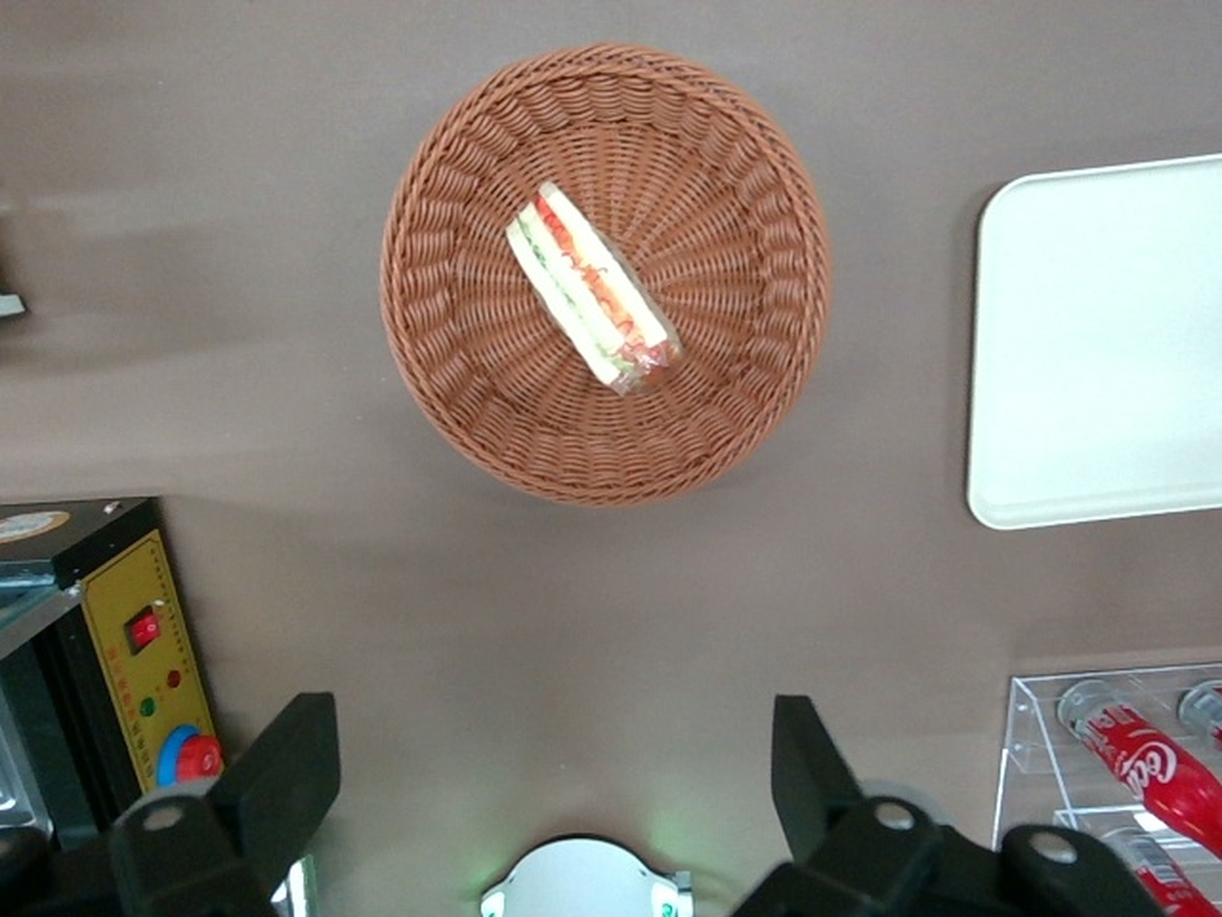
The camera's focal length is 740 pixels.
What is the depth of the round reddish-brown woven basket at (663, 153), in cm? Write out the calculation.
Actual span ~ 29.1 cm
Opposite edges: (445, 436), (765, 115)
Apparent span = sqrt((765 - 445)**2 + (436 - 115)**2) = 453 px
Distance from the camera = focal length * actual span / apparent span = 740 * 29.1 / 453 = 47.5 cm
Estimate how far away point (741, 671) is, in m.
0.638
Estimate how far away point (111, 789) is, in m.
0.505
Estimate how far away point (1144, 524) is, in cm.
60.0
